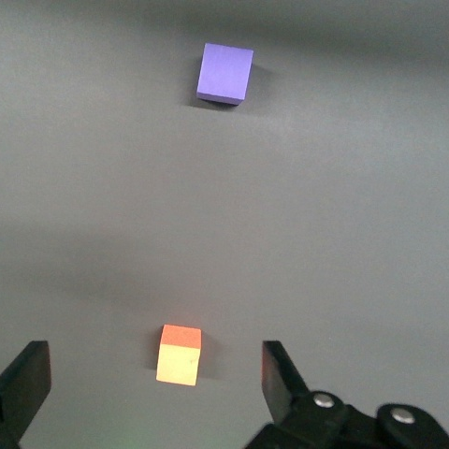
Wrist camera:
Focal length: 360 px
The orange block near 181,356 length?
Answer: 8.6 centimetres.
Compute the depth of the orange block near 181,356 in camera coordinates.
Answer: 53.9 centimetres.
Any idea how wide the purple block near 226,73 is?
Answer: 6.4 centimetres.
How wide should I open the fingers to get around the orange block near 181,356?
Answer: 6.1 centimetres.
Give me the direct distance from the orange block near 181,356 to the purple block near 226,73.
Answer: 40.3 centimetres.
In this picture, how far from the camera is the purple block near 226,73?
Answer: 46.3 centimetres.
